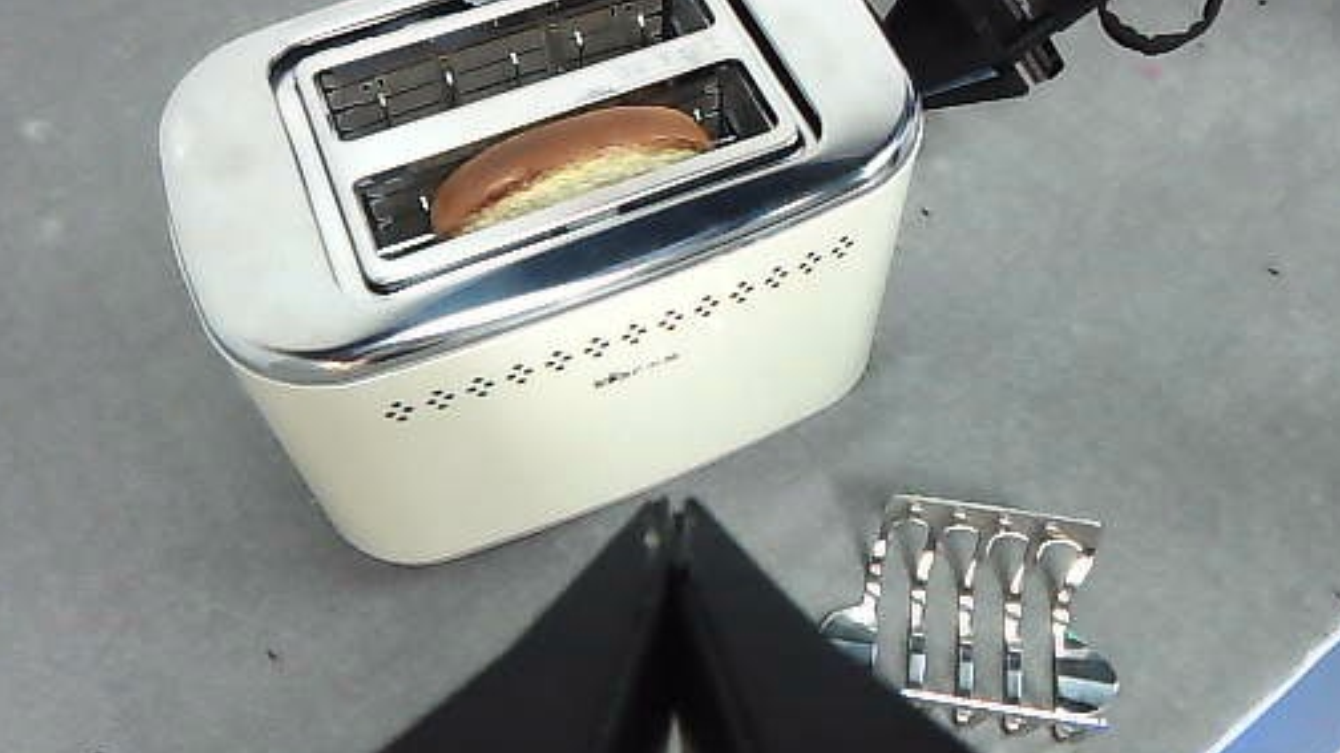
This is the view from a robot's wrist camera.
What size is the bread @ [554, 160] along its longest edge?
1. 17.6cm
2. 8.9cm
3. 4.5cm
Answer:
2
Checking: how far is the bread @ [554, 160] from the toaster @ [477, 387]?
1. 16.5cm
2. 35.3cm
3. 7.7cm
4. 75.5cm
Answer:
3
